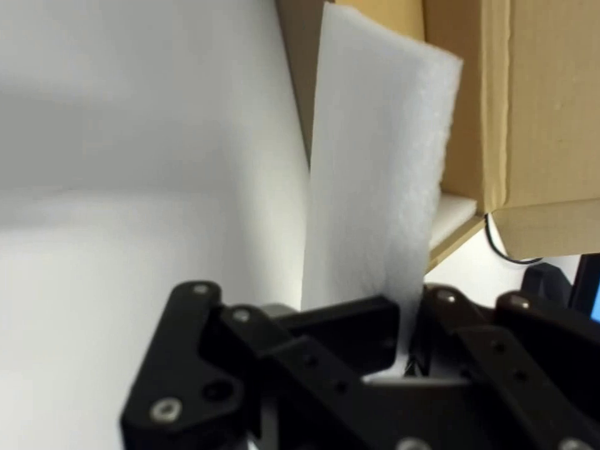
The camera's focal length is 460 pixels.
Question: What's the depth of the surface at (241,279) in this frame? Answer in a sentence.
Answer: The surface at (241,279) has a depth from the camera of 26 cm.

Question: which of the surface at (524,117) and the white foam seen at (374,169) does the camera see from farther away
Answer in a sentence.
Answer: Between the surface at (524,117) and the white foam seen at (374,169), the more distant from the lens is the surface at (524,117).

Question: How far back from the lens is the surface at (5,377)? Answer in a sentence.
Answer: The scene depth at the surface at (5,377) is 20 cm.

Question: How far from the camera would you say the brown box seen at (592,106) is? Answer in a sentence.
Answer: The distance from the camera to the brown box seen at (592,106) is 29 cm.

Question: I need the actual distance from the surface at (80,251) to the white foam seen at (374,169), not the on-screen one. Answer in a sentence.
Answer: Measured point to point, the surface at (80,251) and the white foam seen at (374,169) are 14 cm apart.

Question: Find the depth of the surface at (80,251). Answer in a sentence.
Answer: Seen from the camera, the surface at (80,251) lies at a depth of 20 cm.

Question: Find the distance between the surface at (594,336) and the camera. Answer in a sentence.
Answer: In this image, the depth of the surface at (594,336) is roughly 11 cm.

